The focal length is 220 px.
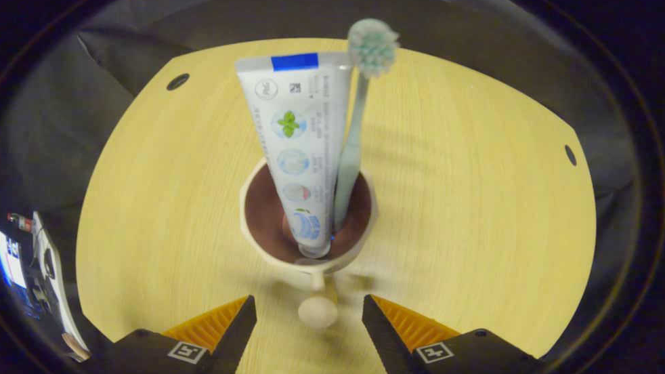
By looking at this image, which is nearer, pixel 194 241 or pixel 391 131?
pixel 194 241

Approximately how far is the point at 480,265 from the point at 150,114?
555mm

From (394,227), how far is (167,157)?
0.305 metres

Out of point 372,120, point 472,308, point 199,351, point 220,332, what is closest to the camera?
point 199,351

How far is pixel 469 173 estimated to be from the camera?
23.8cm

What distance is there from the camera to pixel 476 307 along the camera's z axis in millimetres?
176

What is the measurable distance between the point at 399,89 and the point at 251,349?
410 mm

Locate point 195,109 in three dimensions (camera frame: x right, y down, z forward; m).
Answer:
(-0.201, -0.147, 0.279)

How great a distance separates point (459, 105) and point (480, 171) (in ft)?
0.414

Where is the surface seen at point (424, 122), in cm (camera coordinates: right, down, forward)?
(11.9, -9.8, 26.2)

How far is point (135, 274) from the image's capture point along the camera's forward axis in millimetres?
185

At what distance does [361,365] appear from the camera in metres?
0.155

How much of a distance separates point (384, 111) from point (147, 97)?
1.465ft

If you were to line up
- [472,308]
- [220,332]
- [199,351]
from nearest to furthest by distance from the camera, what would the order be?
[199,351] < [220,332] < [472,308]

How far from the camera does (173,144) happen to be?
255 mm

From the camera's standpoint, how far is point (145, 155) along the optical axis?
252 mm

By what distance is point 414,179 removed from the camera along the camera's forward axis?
0.231 metres

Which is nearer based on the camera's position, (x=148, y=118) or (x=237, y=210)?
(x=237, y=210)

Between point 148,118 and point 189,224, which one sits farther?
point 148,118

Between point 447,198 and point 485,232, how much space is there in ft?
0.226

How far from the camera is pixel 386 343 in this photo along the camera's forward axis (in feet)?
0.278

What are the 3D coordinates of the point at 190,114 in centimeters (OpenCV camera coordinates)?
(-20.7, -13.6, 27.5)

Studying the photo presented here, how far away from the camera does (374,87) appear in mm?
285
